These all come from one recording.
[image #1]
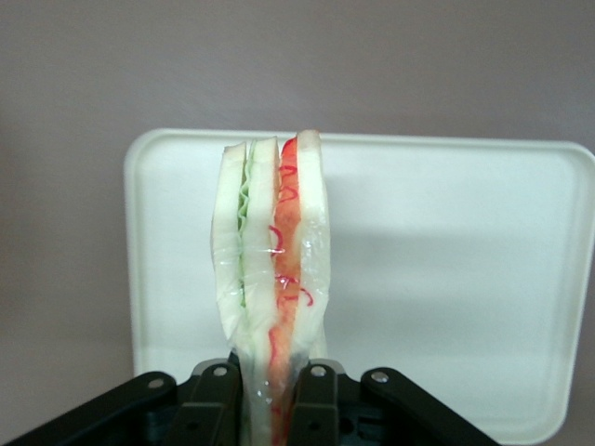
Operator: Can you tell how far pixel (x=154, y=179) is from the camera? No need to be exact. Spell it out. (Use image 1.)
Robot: Thirty centimetres
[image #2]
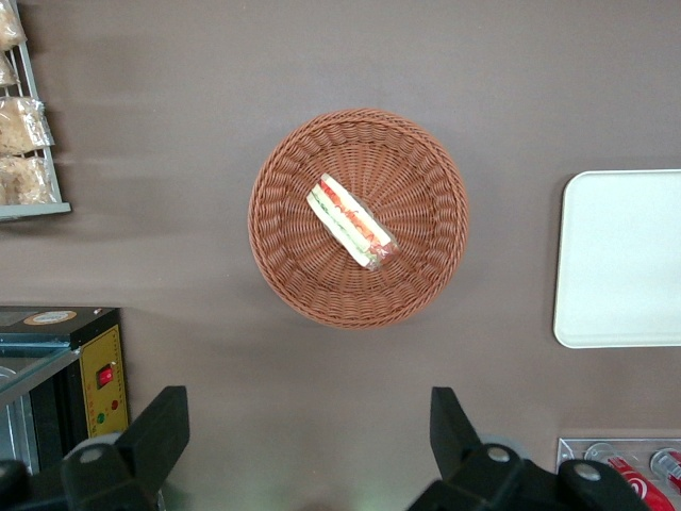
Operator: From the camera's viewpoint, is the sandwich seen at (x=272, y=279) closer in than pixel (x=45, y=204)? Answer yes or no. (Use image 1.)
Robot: Yes
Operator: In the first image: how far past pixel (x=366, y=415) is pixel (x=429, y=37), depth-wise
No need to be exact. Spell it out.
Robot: Eighteen centimetres
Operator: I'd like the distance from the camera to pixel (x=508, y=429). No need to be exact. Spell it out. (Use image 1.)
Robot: Thirty-three centimetres
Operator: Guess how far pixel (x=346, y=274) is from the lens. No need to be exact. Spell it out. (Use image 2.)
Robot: Sixty-one centimetres
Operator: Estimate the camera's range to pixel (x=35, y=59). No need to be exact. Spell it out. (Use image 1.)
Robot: Twenty-eight centimetres
